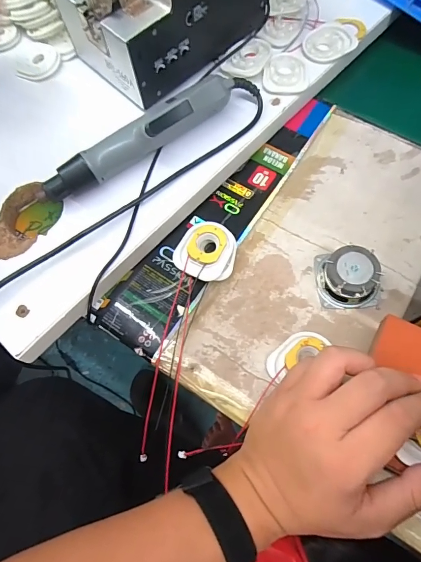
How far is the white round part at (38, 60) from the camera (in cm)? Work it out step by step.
Edges: (15, 62), (61, 62)
Actual size across the line of sight: about 5.4 cm
Apparent size = 61 - 15 = 46 px
Focal length: about 370 px
Distance = focal length * actual size / apparent size = 370 * 5.4 / 46 = 43.4 cm
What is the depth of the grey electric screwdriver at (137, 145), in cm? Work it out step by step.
Edges: (46, 196), (233, 82)
Actual size across the line of sight: about 21.1 cm
Apparent size = sqrt((233 - 46)^2 + (196 - 82)^2) = 219 px
Distance = focal length * actual size / apparent size = 370 * 21.1 / 219 = 35.6 cm
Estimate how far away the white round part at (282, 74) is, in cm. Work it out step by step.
Edges: (262, 79), (308, 79)
Actual size across the line of sight: about 5.1 cm
Apparent size = 308 - 262 = 46 px
Distance = focal length * actual size / apparent size = 370 * 5.1 / 46 = 41.0 cm
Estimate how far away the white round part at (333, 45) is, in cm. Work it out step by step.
Edges: (305, 56), (353, 27)
Actual size across the line of sight: about 6.4 cm
Apparent size = sqrt((353 - 305)^2 + (56 - 27)^2) = 56 px
Distance = focal length * actual size / apparent size = 370 * 6.4 / 56 = 42.3 cm
